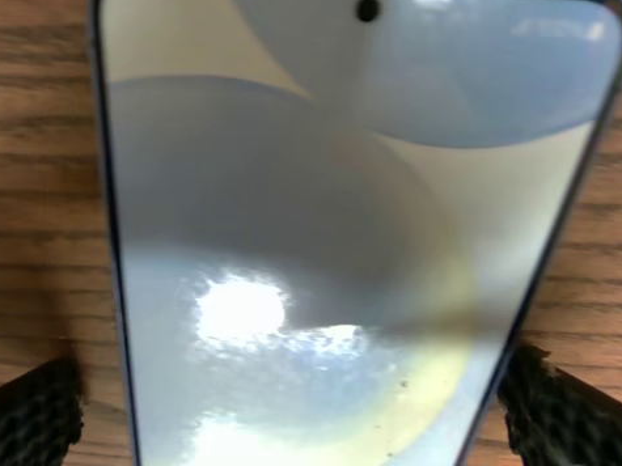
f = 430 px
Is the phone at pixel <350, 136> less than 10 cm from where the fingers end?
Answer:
yes
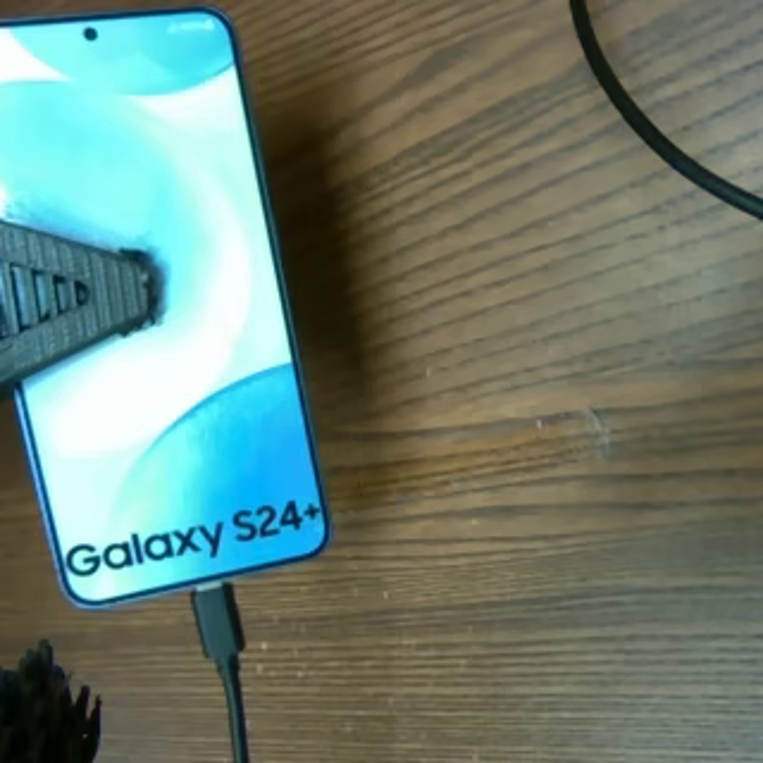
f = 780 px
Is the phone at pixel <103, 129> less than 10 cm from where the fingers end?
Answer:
no
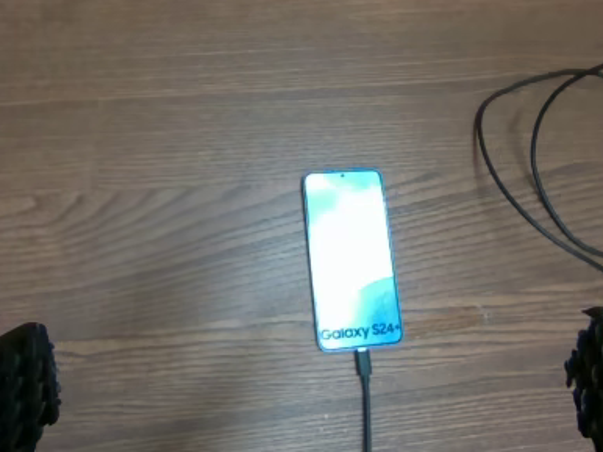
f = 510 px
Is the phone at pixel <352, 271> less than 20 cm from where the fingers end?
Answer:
no
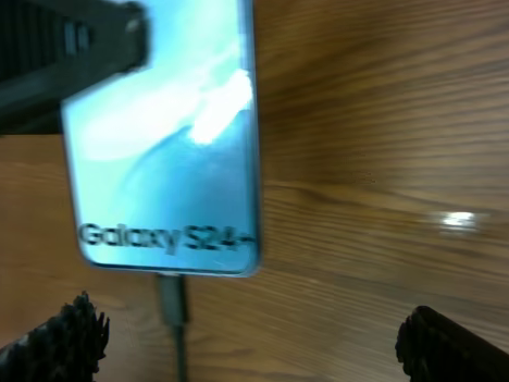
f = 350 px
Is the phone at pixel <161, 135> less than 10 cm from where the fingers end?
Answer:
yes
